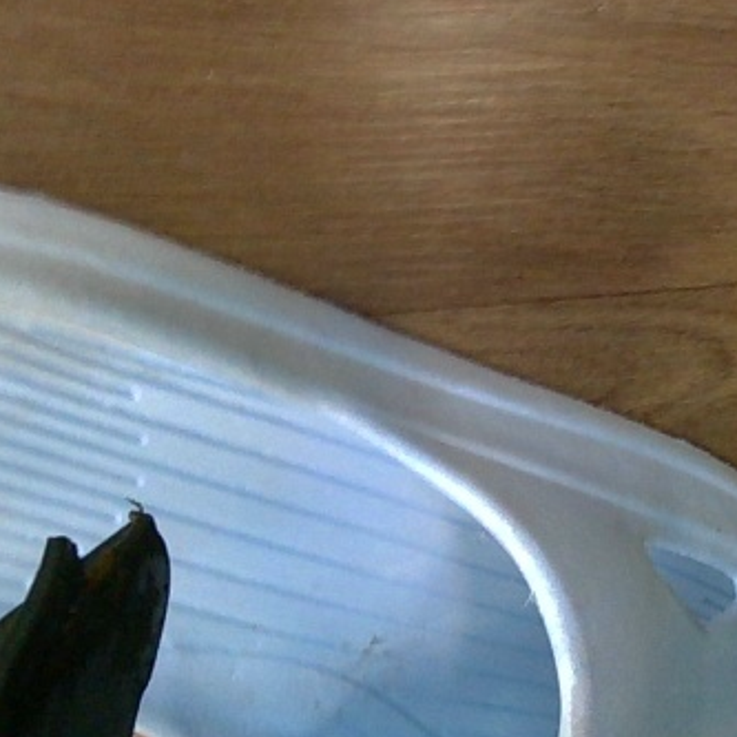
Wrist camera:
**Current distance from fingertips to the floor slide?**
6.1 cm.

